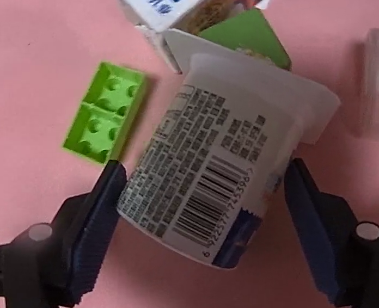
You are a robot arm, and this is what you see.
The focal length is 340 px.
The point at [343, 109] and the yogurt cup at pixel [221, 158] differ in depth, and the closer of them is the yogurt cup at pixel [221, 158].
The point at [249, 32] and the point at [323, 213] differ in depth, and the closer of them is the point at [323, 213].
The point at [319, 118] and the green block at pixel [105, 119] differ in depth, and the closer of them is the point at [319, 118].
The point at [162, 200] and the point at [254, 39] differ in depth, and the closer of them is the point at [162, 200].
